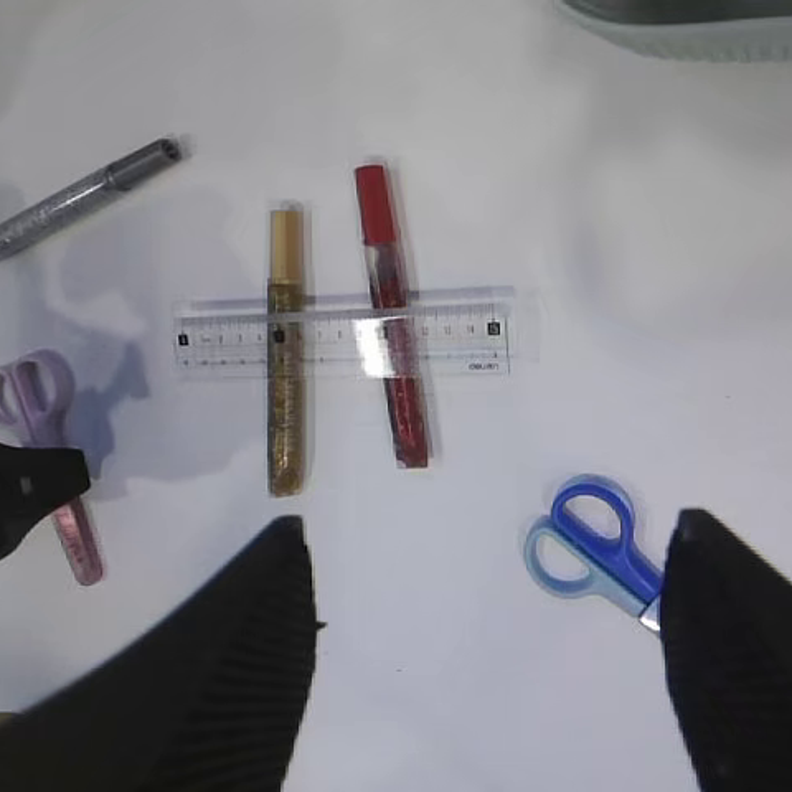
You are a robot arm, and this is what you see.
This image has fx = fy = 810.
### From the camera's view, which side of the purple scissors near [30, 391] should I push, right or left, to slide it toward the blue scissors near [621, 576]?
Left.

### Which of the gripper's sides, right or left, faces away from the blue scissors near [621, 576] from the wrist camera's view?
Left.

